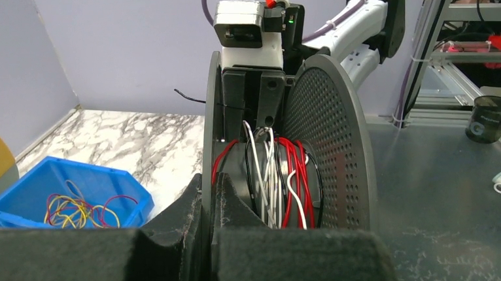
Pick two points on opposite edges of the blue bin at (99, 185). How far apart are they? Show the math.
Real size ≈ 25.7 cm
Edge pixels: (4, 192), (148, 192)
Apparent size = 148 − 4 = 144 px
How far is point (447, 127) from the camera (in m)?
0.739
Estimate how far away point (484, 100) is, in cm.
65.6
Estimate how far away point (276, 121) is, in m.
0.269
